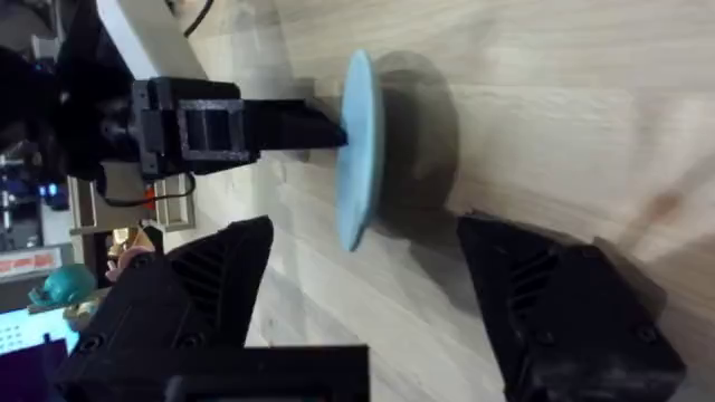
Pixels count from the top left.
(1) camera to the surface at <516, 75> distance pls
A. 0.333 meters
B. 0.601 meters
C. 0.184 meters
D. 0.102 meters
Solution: C
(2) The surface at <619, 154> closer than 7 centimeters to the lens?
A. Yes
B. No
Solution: B
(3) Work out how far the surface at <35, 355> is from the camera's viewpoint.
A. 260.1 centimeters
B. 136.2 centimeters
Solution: B
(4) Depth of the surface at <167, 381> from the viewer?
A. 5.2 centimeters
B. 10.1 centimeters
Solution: B
